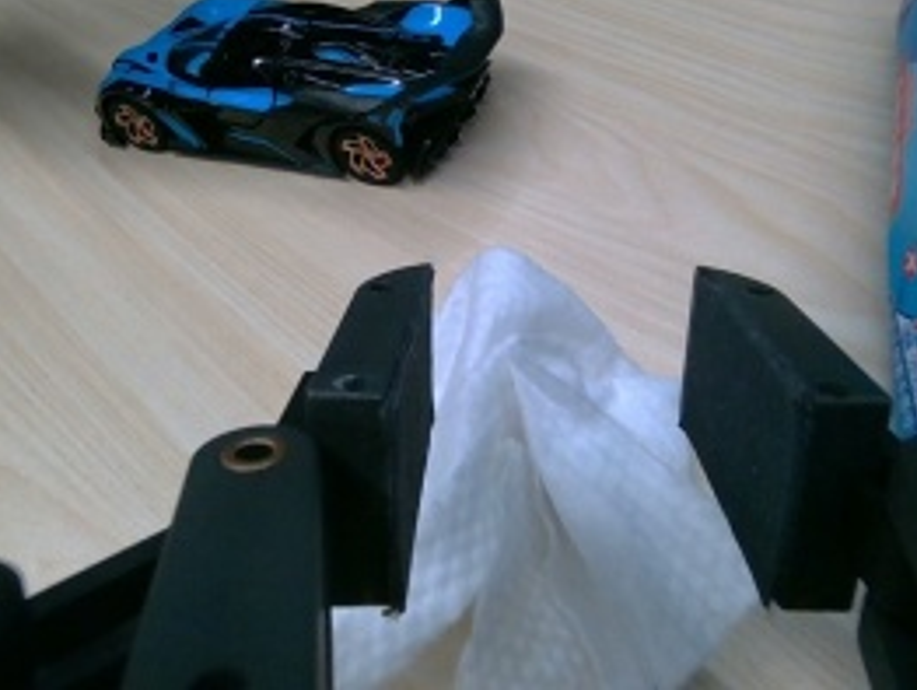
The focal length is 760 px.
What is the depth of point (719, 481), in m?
0.091
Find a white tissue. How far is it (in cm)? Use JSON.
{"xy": [530, 572], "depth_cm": 13.3}
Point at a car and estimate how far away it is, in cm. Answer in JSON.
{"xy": [309, 85], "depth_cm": 22.7}
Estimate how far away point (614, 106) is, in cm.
24.6
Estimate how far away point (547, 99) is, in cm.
25.4
